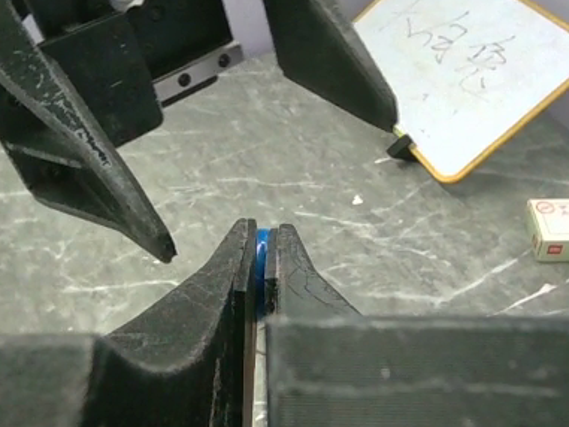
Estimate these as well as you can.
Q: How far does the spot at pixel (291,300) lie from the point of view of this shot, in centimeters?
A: Roughly 9.1 centimeters.
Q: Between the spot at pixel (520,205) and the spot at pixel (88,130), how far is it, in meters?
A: Roughly 0.551 meters.
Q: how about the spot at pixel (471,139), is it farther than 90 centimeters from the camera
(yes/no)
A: No.
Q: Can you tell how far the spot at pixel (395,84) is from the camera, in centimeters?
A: Roughly 70.7 centimeters.
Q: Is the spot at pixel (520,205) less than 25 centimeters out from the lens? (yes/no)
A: No.
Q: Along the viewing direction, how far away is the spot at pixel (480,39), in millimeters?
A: Roughly 662 millimeters.
